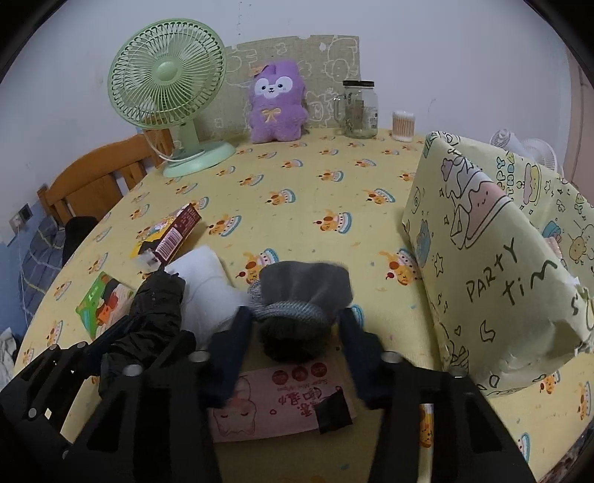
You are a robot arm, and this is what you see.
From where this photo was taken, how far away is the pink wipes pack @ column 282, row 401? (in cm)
10.0 cm.
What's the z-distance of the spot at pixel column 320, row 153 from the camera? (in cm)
38.7 cm.
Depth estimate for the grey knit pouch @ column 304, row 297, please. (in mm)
114 mm.
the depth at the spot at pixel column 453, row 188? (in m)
0.095 m.
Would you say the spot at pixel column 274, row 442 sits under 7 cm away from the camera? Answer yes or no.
No.
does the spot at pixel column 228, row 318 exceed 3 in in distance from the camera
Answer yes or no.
Yes.
